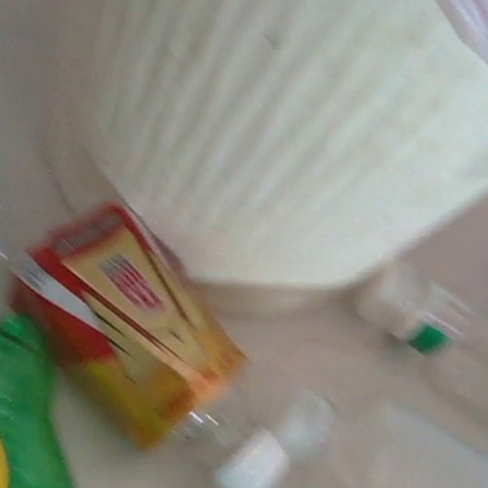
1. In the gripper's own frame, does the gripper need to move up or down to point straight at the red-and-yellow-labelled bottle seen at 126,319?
Down
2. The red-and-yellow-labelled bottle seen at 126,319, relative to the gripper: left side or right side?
Left
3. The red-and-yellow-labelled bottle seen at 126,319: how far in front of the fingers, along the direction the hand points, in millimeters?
116 millimeters
